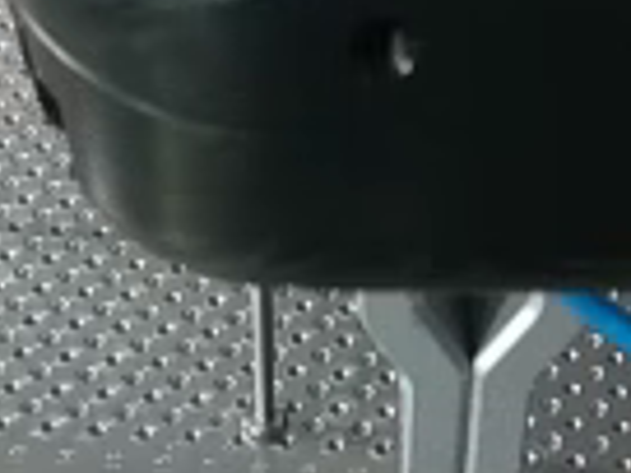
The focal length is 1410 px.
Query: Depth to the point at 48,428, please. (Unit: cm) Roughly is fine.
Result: It's roughly 59 centimetres from the lens.
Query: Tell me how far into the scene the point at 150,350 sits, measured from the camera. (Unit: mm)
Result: It's 623 millimetres away.
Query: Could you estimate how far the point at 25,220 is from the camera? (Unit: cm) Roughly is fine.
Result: 68 centimetres or so.
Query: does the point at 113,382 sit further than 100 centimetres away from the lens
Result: No
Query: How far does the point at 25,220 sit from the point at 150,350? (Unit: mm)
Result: Straight line: 106 millimetres.
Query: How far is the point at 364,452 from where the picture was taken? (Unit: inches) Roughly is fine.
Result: I'd estimate 23 inches.
